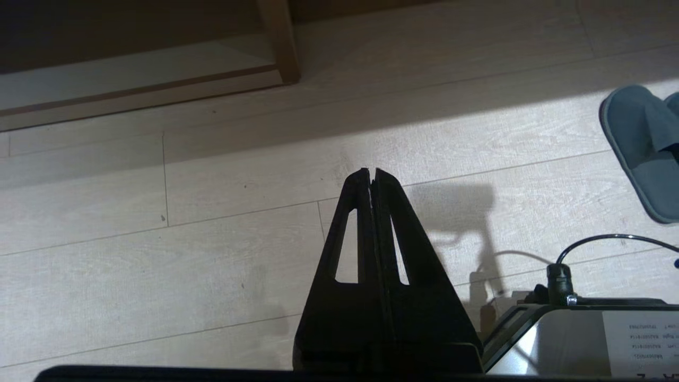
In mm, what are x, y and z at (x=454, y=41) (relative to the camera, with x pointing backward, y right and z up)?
(-728, 239, 322)

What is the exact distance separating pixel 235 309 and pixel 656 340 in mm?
588

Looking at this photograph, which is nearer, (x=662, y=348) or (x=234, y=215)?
(x=662, y=348)

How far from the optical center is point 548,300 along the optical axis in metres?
0.44

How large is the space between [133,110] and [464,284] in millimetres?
734

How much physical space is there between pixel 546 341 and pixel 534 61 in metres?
0.58

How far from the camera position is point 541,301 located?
45.1 cm

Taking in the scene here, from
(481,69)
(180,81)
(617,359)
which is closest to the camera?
(617,359)

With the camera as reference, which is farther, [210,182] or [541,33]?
[541,33]

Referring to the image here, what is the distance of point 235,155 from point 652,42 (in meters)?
0.89

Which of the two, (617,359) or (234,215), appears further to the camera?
(234,215)

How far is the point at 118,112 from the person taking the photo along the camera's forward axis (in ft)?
2.30

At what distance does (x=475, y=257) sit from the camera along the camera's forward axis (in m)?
0.64

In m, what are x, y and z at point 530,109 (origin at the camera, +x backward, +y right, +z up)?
(-0.695, 0.382, 0.171)

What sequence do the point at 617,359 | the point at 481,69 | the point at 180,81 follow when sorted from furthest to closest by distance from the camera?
the point at 481,69 → the point at 180,81 → the point at 617,359

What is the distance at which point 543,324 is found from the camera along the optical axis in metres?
0.38

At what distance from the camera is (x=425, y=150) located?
2.234 ft

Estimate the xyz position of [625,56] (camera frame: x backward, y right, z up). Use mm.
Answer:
(-715, 588, 284)

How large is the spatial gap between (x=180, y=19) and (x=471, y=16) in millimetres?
595

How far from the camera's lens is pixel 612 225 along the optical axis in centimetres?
64.5

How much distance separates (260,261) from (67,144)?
0.47m

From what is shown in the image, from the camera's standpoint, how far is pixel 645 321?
376 mm

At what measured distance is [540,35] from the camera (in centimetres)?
72.8
